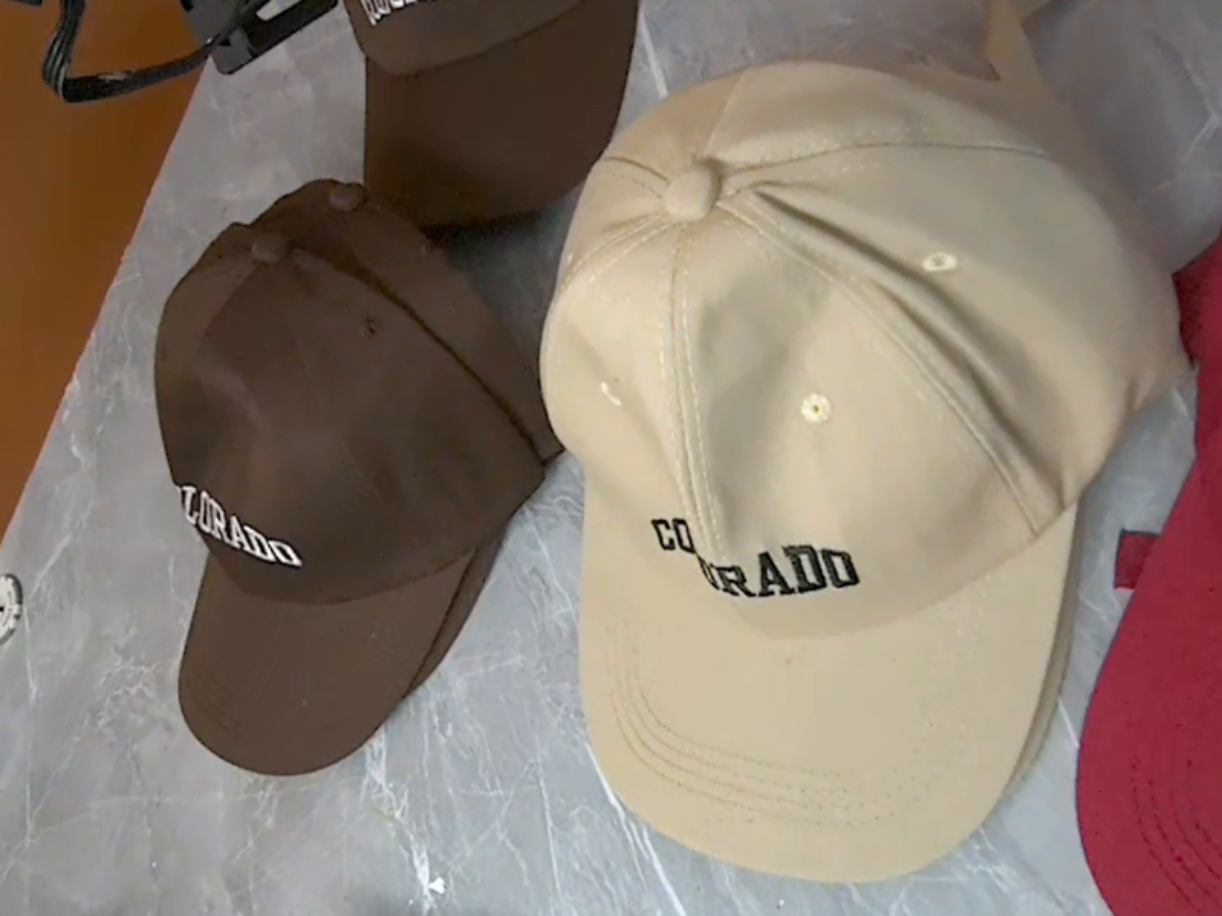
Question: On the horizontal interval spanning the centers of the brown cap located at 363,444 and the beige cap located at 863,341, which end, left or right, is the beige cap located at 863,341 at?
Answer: right

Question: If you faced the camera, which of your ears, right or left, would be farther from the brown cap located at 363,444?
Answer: left

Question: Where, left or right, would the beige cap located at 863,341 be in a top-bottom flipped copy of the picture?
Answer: right

